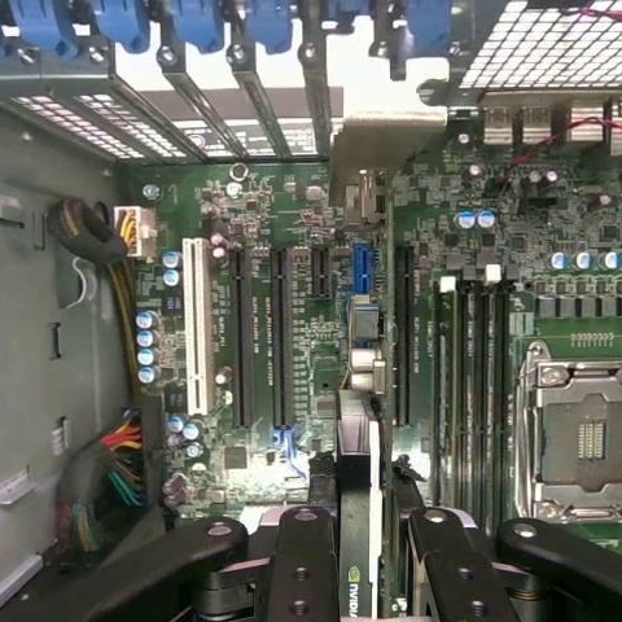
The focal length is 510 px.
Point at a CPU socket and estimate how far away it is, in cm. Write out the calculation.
Location: (590, 430)
Edges: (590, 360), (590, 520)
Size in the image = 520 - 360 = 160 px
Physical size ≈ 8.3 cm
Distance = focal length · physical size / size in the image = 510 · 8.3 / 160 = 26.5 cm
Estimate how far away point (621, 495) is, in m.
0.258
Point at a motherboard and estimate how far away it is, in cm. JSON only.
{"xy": [564, 294], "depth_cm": 25.5}
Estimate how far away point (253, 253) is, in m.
0.256
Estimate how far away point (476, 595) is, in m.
0.077
